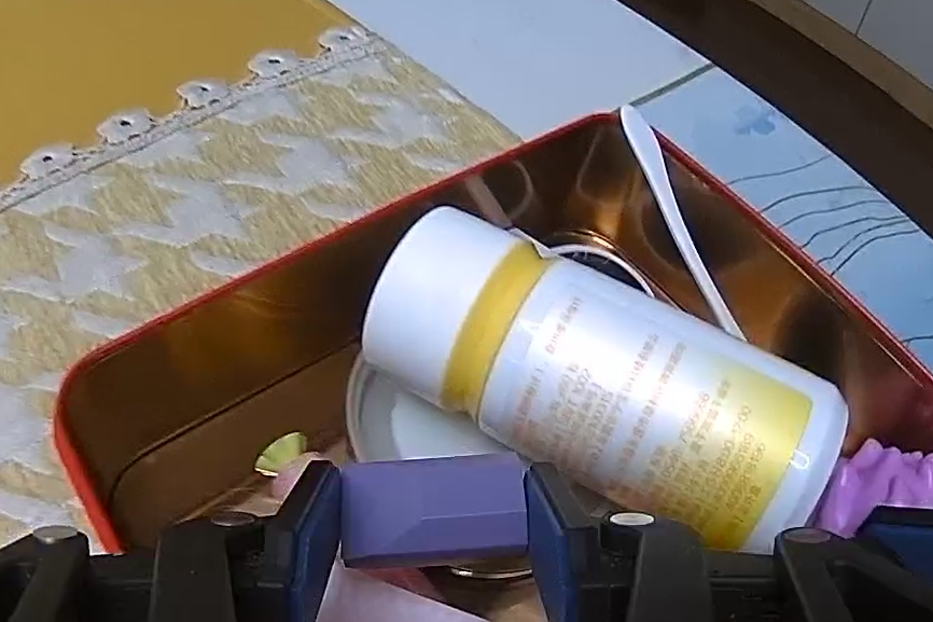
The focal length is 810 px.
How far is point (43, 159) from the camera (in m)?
0.290
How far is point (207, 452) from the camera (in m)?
0.212
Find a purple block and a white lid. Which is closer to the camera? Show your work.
Purple block: at (453, 506), depth ~ 14.5 cm
White lid: at (441, 263), depth ~ 17.8 cm
Comparison: 14.5 < 17.8
Closer to the camera: purple block
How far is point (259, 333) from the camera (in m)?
0.202
